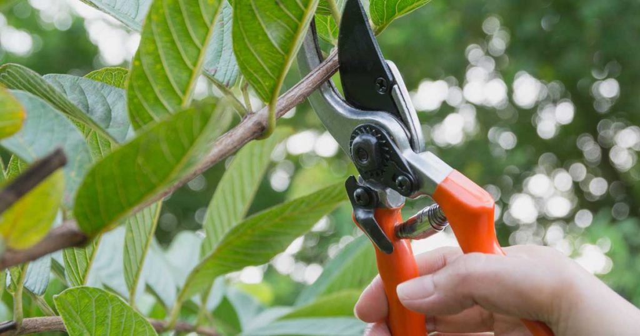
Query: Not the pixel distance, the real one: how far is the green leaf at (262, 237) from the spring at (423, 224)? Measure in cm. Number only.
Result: 7.4
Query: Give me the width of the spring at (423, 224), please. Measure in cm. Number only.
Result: 1.1
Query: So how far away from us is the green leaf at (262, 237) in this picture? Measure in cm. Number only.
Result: 43.6
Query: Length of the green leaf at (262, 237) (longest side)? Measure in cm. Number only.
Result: 8.9
